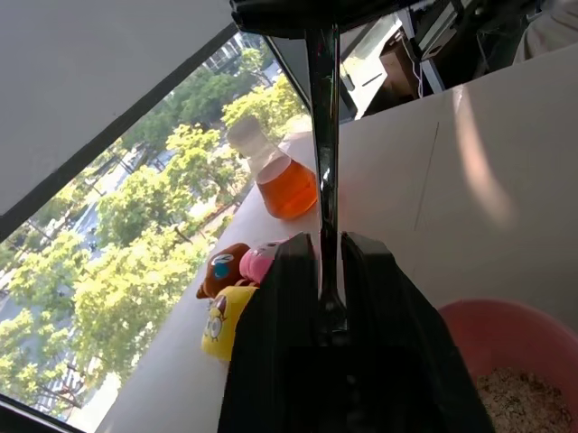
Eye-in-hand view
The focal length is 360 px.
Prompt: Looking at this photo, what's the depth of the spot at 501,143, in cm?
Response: Roughly 37.5 cm from the viewpoint.

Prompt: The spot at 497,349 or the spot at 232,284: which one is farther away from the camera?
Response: The spot at 232,284 is the farther one.

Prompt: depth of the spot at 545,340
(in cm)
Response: It's roughly 20.8 cm from the lens.

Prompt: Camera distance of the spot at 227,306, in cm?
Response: Roughly 38.8 cm from the viewpoint.

